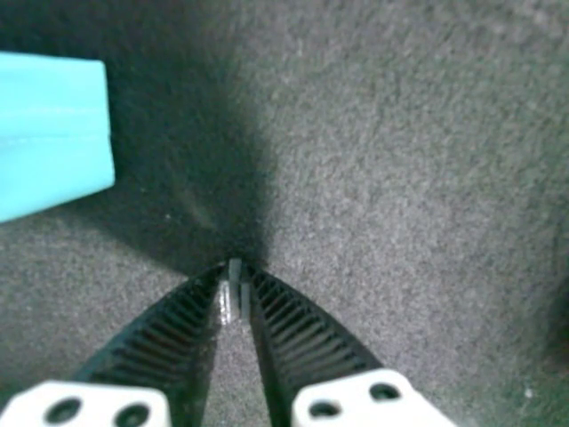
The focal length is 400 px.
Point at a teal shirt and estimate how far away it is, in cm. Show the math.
Position in the image: (49, 133)
Endpoints: (57, 57), (57, 204)
Span in pixels = 204 - 57 = 147 px
Actual span ≈ 4.2 cm
Depth = focal length · actual span / span in pixels = 400 · 4.2 / 147 = 11.4 cm
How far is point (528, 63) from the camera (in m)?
0.12
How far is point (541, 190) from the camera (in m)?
0.13
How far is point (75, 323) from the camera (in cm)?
15.4
